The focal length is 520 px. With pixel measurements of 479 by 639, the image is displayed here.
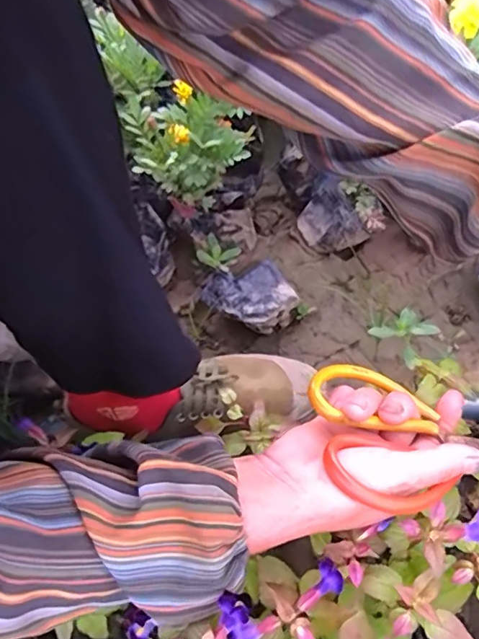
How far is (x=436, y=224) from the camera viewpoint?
32.1 centimetres

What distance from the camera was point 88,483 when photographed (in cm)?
24.3

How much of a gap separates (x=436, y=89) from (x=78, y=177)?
0.592ft

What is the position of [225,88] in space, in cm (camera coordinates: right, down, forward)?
(-0.5, -11.7, 29.1)

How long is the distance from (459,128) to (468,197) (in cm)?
3.8

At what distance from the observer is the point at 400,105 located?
27.6 centimetres

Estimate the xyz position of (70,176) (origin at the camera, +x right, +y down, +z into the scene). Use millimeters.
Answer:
(-73, -61, 251)

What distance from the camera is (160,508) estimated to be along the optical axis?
9.00 inches

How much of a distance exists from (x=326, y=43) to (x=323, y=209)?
0.318 m

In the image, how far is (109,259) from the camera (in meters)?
0.281

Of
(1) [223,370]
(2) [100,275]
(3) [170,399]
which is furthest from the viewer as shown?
(1) [223,370]

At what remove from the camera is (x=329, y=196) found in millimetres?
577

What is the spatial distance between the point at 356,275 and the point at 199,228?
18.0cm

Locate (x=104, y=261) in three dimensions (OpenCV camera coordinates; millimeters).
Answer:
(-67, -27, 281)

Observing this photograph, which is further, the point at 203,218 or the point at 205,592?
the point at 203,218

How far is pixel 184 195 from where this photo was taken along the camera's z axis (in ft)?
1.760

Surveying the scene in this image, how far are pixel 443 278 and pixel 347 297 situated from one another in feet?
0.376

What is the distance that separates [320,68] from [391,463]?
0.202m

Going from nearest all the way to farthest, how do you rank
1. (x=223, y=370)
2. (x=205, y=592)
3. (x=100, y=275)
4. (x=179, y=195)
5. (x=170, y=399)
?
1. (x=205, y=592)
2. (x=100, y=275)
3. (x=170, y=399)
4. (x=223, y=370)
5. (x=179, y=195)

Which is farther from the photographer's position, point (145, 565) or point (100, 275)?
point (100, 275)

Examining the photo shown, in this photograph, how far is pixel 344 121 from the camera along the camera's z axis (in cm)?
28.2

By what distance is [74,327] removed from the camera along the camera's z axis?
306mm

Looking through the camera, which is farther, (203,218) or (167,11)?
(203,218)
